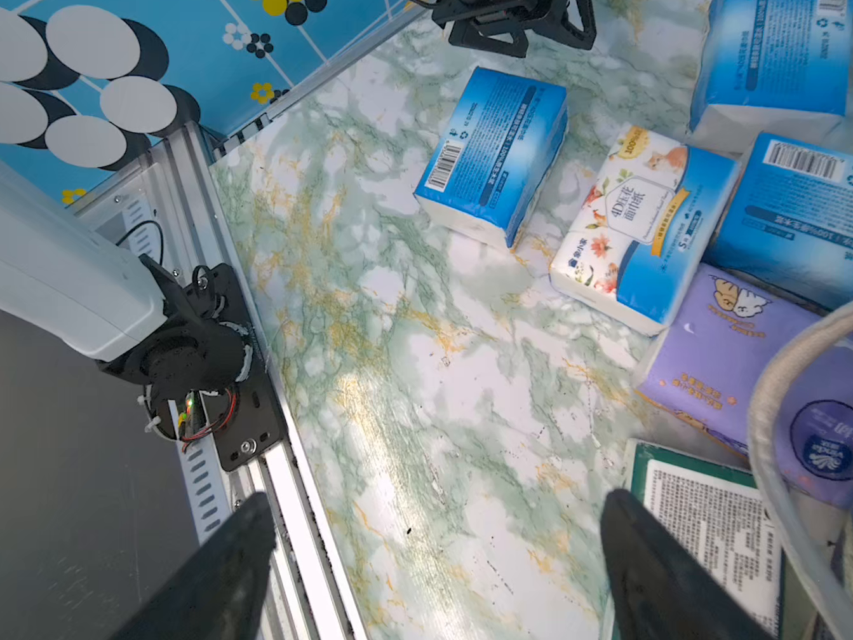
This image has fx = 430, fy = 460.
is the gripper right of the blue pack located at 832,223 no
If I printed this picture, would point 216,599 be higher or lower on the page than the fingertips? lower
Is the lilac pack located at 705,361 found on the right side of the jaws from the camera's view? yes
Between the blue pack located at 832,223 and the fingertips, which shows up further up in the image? the blue pack located at 832,223
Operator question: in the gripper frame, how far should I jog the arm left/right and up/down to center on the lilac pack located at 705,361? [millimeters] 188 millimeters to the right and 94 millimeters down
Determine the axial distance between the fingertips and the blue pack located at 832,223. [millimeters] about 209 millimeters
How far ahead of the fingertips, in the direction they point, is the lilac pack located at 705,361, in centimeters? about 17.5 centimeters
